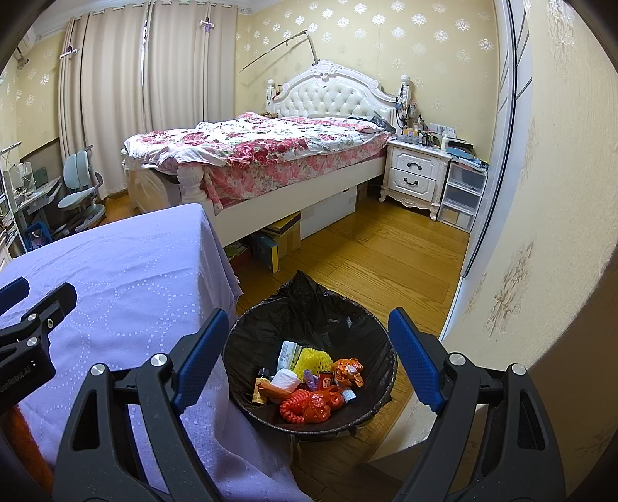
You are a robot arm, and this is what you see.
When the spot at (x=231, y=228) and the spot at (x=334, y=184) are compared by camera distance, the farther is the spot at (x=334, y=184).
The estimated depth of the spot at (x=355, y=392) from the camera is thirty-two centimetres.
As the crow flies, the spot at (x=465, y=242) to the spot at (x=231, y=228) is one hundred fifty-eight centimetres.
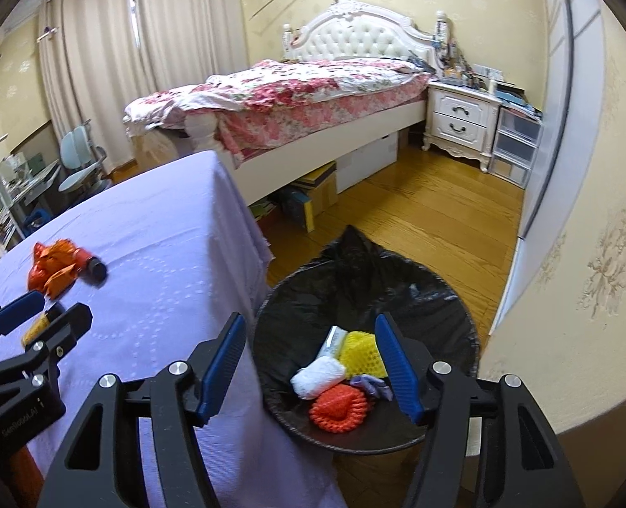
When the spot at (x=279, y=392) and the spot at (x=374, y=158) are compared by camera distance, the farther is the spot at (x=374, y=158).
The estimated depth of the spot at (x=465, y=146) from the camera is one hundred forty-five centimetres.
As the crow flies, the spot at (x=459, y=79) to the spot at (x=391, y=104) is eighty centimetres.
